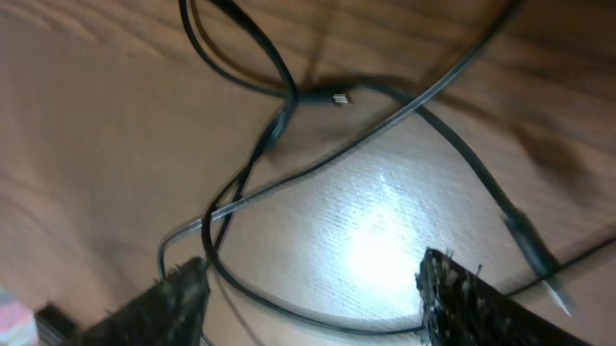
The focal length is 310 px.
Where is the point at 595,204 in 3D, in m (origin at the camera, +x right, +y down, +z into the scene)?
(0.126, 0.014, 0.134)

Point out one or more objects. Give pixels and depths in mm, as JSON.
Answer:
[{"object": "plug", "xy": [337, 96], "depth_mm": 172}]

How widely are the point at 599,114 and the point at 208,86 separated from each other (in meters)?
0.206

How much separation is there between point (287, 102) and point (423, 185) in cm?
9.0

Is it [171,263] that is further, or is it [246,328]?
[171,263]

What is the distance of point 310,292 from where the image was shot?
0.222 m

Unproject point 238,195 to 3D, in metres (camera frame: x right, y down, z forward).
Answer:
(-0.048, 0.017, 0.226)

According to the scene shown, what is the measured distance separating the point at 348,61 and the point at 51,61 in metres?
0.283

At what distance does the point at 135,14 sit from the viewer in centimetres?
22.1

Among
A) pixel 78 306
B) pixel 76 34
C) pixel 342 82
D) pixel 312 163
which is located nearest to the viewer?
pixel 342 82

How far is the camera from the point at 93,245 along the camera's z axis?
1.128ft

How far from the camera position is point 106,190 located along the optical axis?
302 millimetres

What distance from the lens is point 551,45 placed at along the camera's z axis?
126 millimetres

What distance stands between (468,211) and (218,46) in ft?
0.575

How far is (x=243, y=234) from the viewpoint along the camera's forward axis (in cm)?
23.5

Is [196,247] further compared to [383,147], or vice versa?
[196,247]

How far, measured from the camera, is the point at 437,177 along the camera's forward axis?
0.528ft

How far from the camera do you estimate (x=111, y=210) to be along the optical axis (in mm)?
307
